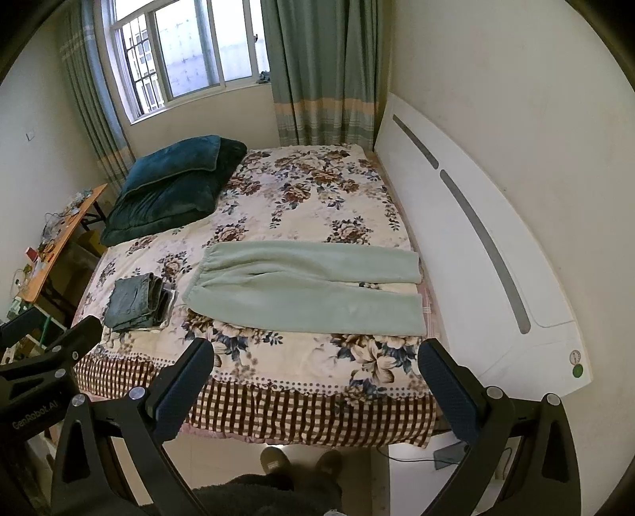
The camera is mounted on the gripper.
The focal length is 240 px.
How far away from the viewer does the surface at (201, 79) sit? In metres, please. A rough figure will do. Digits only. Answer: 1.39
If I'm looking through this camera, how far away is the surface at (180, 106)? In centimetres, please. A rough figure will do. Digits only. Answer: 145
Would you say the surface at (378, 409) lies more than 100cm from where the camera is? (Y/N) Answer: N
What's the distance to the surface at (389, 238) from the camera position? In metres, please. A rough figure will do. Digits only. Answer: 1.03
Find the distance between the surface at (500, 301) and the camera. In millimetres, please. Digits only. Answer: 522
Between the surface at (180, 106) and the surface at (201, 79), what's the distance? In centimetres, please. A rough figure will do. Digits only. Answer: 29
